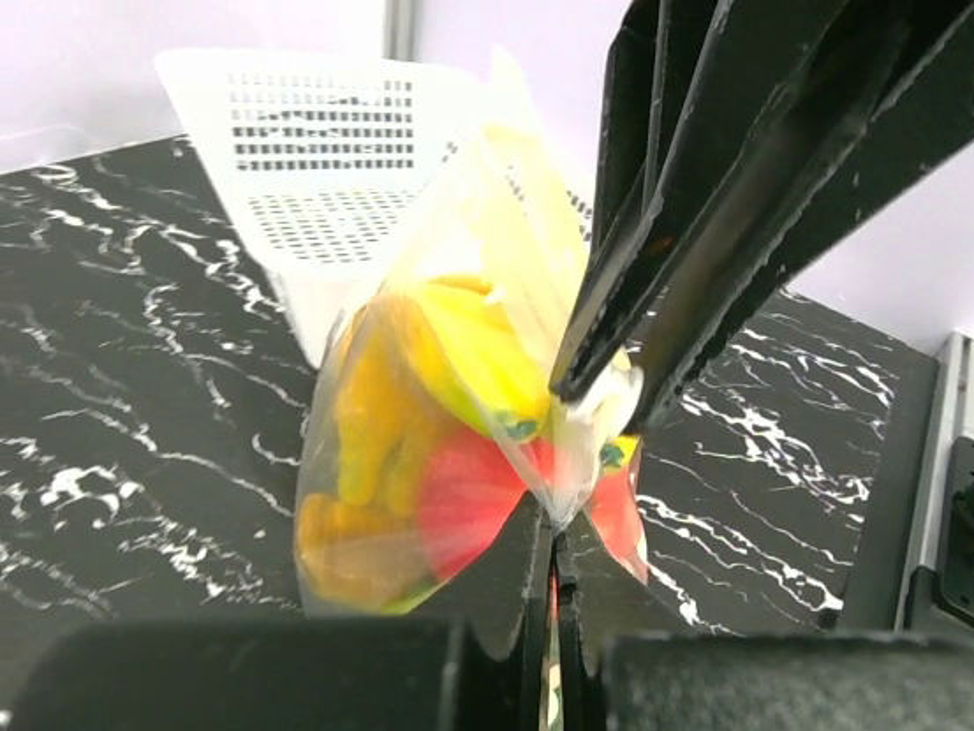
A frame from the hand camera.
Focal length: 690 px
With respect to the gripper, is the bag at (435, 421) located on the left or on the right?

Left.

Tool tip moves 80 millimeters along its heading. Still short of the bag afterwards?

Nope.

